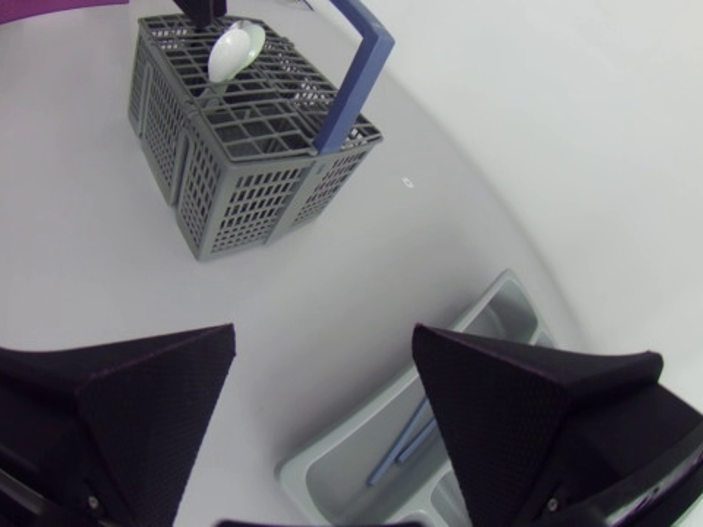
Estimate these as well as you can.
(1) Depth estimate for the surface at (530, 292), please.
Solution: Roughly 52.3 cm.
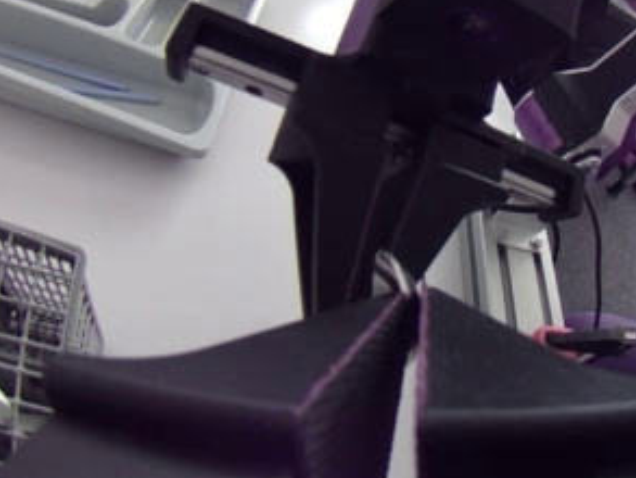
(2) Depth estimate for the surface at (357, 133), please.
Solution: Roughly 14.3 cm.
